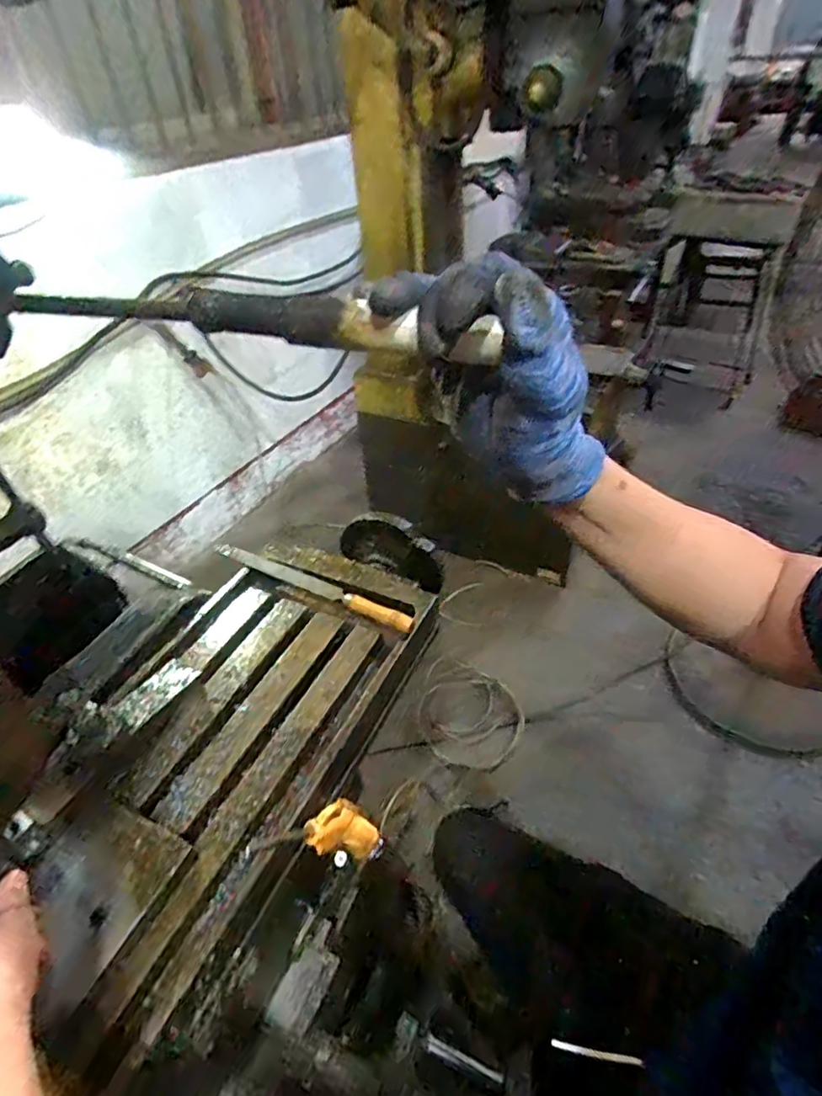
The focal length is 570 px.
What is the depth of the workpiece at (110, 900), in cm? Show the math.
Edge pixels: (177, 835), (37, 1031)
True size: about 17.1 cm
Apparent size = sqrt((177 - 37)^2 + (1031 - 835)^2) = 241 px
Distance = focal length * true size / apparent size = 570 * 17.1 / 241 = 40.4 cm
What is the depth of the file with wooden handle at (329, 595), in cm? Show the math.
Edge pixels: (216, 550), (415, 624)
True size: about 24.5 cm
Apparent size = sqrt((415 - 216)^2 + (624 - 550)^2) = 212 px
Distance = focal length * true size / apparent size = 570 * 24.5 / 212 = 65.9 cm
